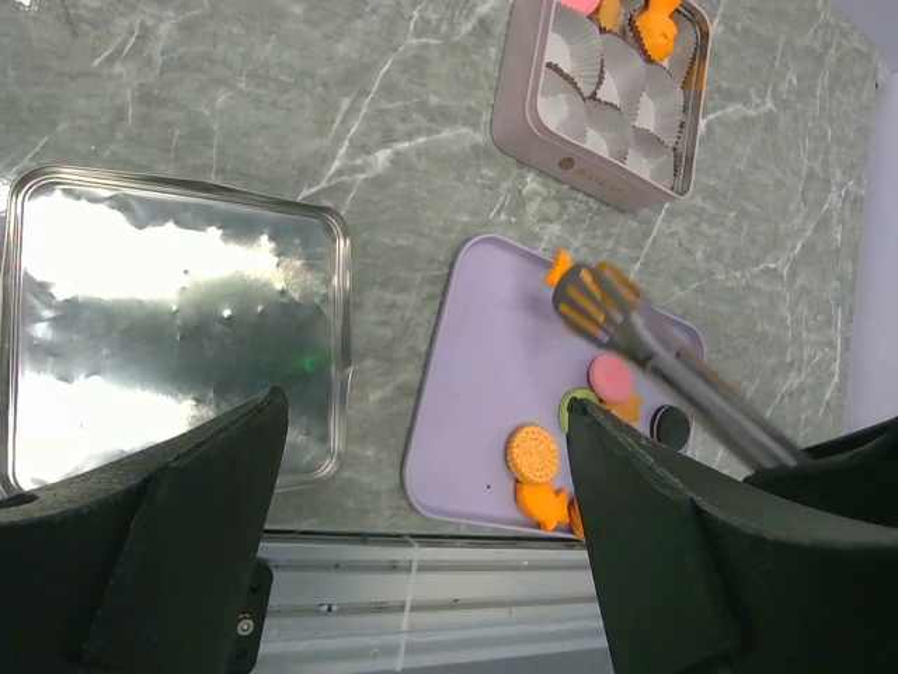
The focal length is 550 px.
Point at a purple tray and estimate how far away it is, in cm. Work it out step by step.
Pixel: (507, 361)
Endpoints: (477, 523), (539, 255)
Size in the image = √((539 − 477)² + (523 − 255)²) = 275 px
Real size ≈ 22.1 cm
Depth = focal length × real size ÷ size in the image = 550 × 22.1 ÷ 275 = 44.2 cm
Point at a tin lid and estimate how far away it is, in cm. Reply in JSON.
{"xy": [163, 298], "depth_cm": 32.1}
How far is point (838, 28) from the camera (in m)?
0.727
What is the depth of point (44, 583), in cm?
6.1
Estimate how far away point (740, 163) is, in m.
0.614
